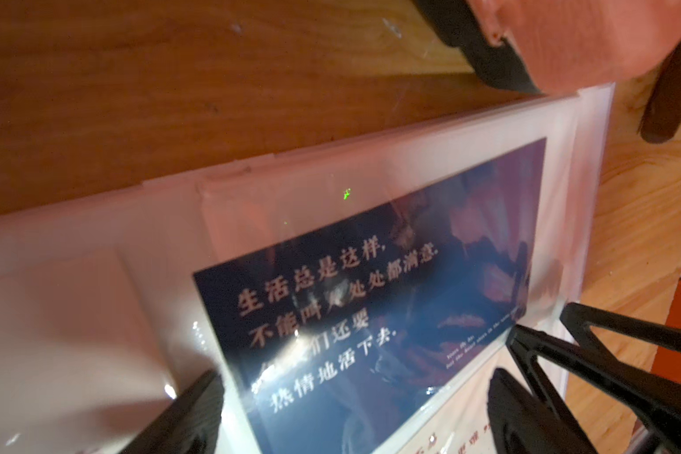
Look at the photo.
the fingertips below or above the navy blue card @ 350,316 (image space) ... below
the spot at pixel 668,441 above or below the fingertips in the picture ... below
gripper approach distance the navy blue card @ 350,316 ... 0.02 meters
